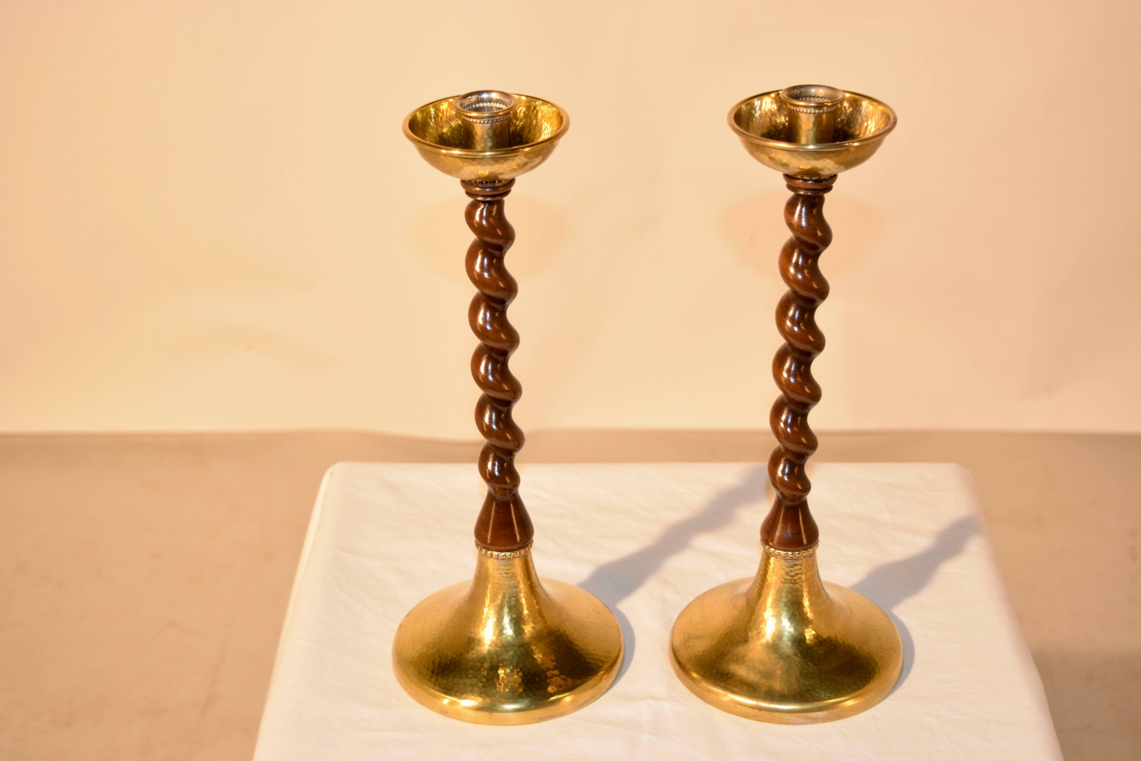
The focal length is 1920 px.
- Looking at this photo, what's the depth of the brass drip pan at (811, 158), in centimeters?
- 97.2 cm or so.
- the wooden stem at (799, 363) further from lens than the point at (883, 543)
- no
- How far away from the viewer does the hammered brass base at (786, 645) sit, in centimeters?
- That's 111.9 cm.
- Guess how far the point at (114, 568) is from the lens. In centimeters, please.
- Looks like 156.4 cm.
- So which is further, the point at (1107, 622) or the point at (852, 651)?
- Farther: the point at (1107, 622)
- Checking: how far is the point at (852, 651) from the brass drip pan at (811, 158), in centimeters?
- That's roughly 31.8 cm.
